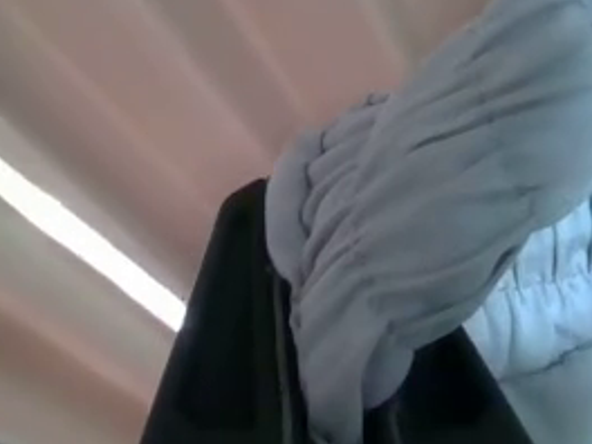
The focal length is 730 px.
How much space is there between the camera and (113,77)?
2.190 ft

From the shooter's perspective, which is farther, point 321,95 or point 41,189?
point 321,95

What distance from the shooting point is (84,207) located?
677 mm

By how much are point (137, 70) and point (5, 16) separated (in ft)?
0.434

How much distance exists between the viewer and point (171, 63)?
697mm

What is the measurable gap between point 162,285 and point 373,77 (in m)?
0.339

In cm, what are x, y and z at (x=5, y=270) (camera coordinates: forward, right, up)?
(71.6, -29.3, -4.8)

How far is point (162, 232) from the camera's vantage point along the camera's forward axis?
2.498 ft

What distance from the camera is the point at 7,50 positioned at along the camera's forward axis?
1.941 ft

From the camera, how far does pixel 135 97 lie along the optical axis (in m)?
0.691

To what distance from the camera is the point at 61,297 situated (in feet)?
2.510

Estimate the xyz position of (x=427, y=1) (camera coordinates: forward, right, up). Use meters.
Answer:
(0.845, 0.147, 0.251)

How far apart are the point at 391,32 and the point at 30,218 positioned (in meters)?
0.446

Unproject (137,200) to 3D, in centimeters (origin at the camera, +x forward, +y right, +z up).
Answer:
(72.7, -16.0, 2.2)

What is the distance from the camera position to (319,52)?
0.795 meters

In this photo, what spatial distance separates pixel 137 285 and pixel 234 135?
19.4 cm

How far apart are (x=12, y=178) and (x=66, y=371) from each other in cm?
31.8

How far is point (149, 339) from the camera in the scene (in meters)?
0.862

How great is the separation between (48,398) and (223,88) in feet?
1.362
